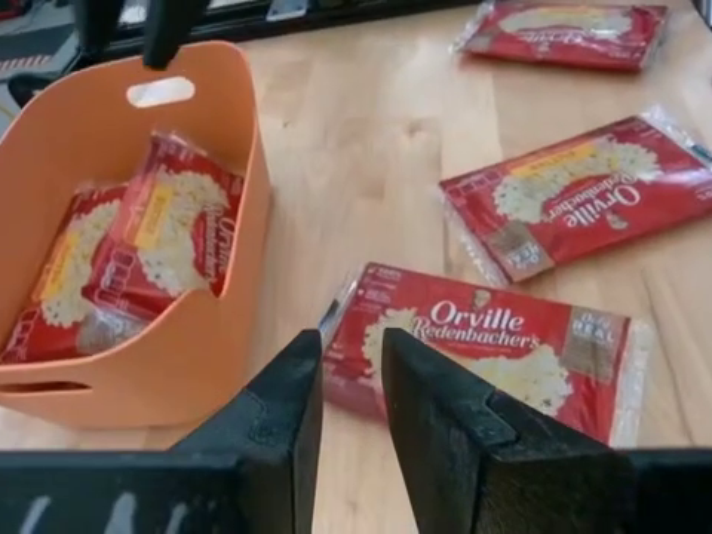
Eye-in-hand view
In terms of the image's left and right, which way does the popcorn bag at 626,180 go to reach the basket at 155,383?
Answer: left
In the image, should the basket at 155,383 move up or down to reach the popcorn bag at 626,180?
Answer: up
